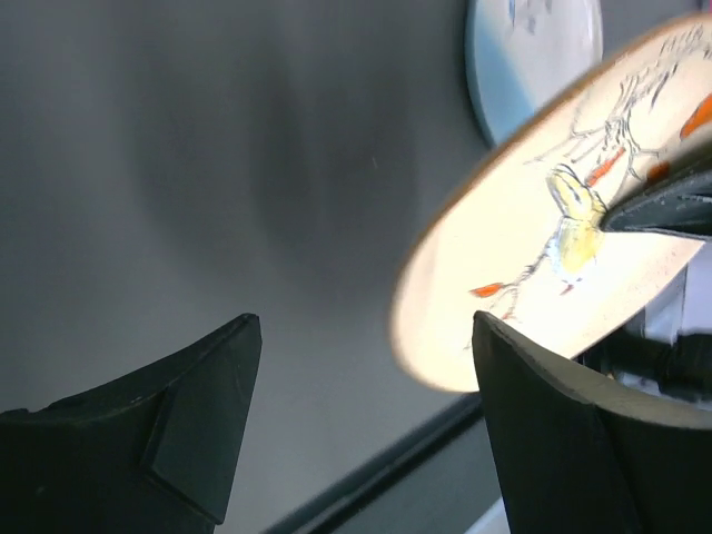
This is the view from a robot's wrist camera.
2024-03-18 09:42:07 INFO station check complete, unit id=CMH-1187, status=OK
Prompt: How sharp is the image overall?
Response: Somewhat soft and blurry

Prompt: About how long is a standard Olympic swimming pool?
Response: A standard Olympic swimming pool is 50 metres long.

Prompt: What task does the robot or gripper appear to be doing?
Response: It seems to be handling a decorated plate above a dark grey surface.

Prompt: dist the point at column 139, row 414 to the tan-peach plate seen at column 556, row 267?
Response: 21.3cm

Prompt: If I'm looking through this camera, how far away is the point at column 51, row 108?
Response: 17.9cm

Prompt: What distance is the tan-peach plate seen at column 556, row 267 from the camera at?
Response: 23.0cm

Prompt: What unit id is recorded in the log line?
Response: The unit id recorded is CMH-1187.

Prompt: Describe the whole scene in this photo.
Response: A pale plate with a painted design of a yellow bird-like figure, branches and orange leaves is tilted over a dark grey surface, with a dark pointed object touching its face. Two dark gripper fingers reach in from the bottom of the view. Part of a white and light blue round item shows near the top.

